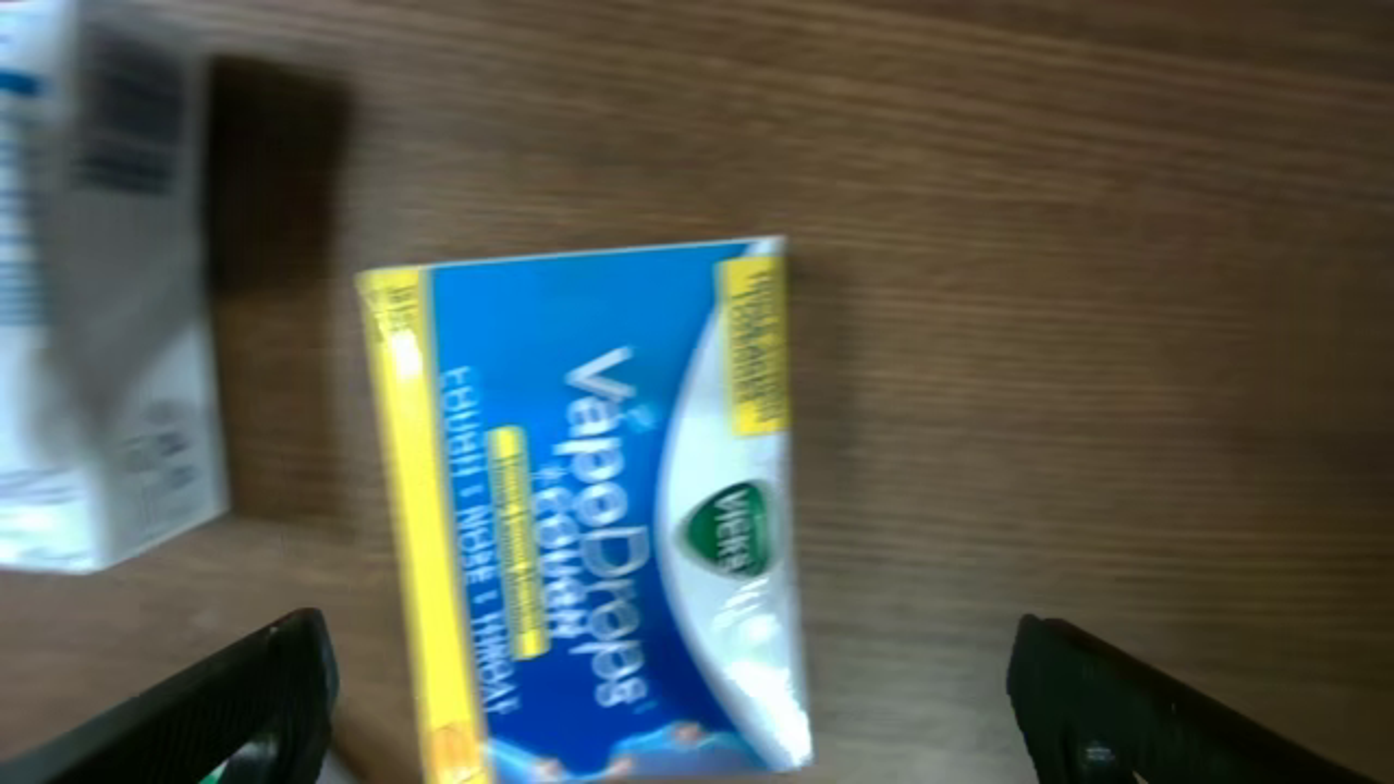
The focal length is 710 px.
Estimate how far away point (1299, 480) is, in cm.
17.4
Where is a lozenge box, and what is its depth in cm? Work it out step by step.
Location: (582, 377)
Edge pixels: (398, 529), (789, 502)
Size in the image = √((789 − 398)² + (529 − 502)²) = 392 px
Physical size ≈ 7.8 cm
Distance = focal length × physical size / size in the image = 710 × 7.8 / 392 = 14.1 cm
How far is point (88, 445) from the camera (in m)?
0.129
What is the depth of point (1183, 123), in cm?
16.3
